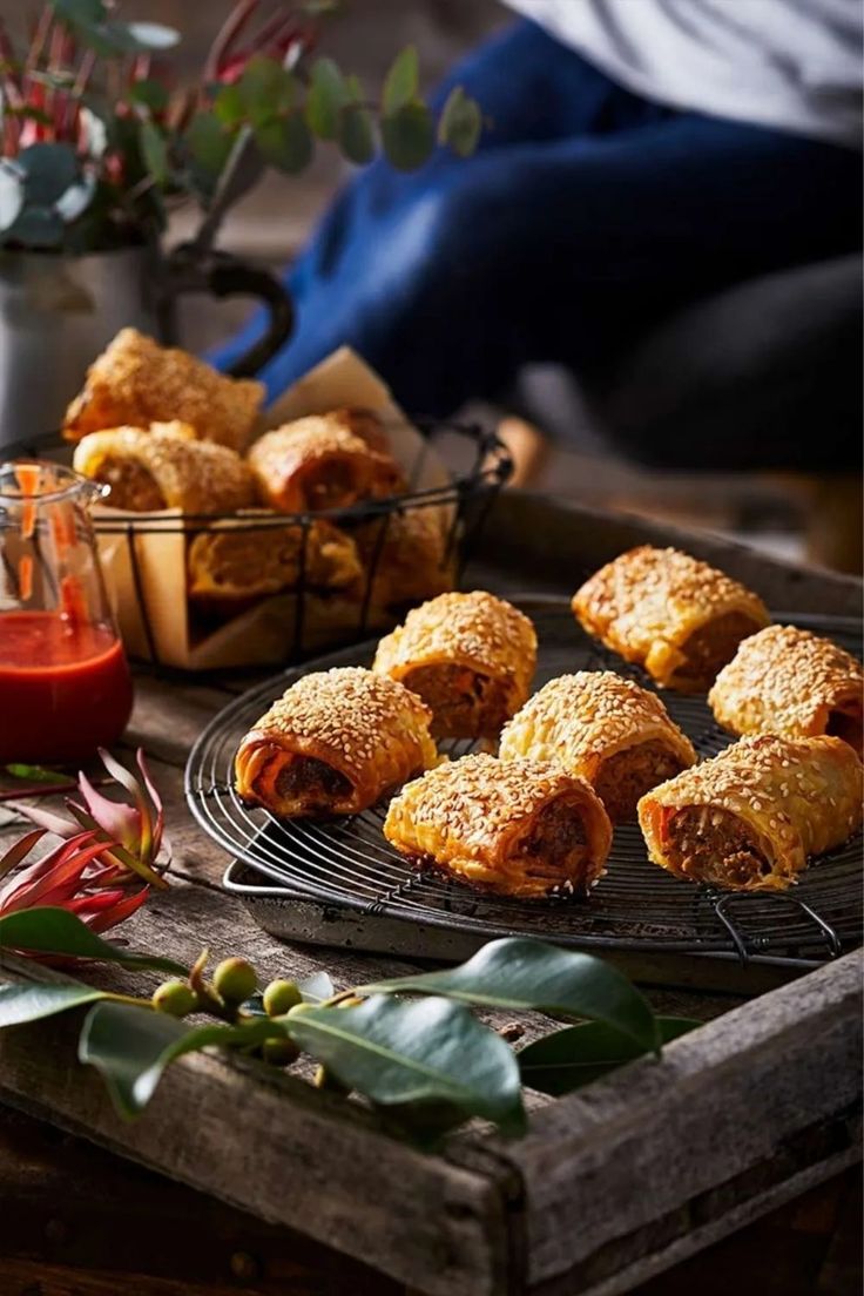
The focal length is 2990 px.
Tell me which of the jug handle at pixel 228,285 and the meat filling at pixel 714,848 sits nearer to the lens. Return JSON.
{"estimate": "meat filling"}
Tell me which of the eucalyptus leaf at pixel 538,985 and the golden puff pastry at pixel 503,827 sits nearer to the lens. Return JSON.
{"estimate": "eucalyptus leaf"}
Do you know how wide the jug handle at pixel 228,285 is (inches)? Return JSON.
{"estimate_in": 2.1}
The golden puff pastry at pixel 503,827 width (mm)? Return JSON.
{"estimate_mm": 46}
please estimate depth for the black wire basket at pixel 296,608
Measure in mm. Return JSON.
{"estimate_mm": 1300}
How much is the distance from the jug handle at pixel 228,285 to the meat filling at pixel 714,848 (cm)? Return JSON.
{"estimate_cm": 52.7}
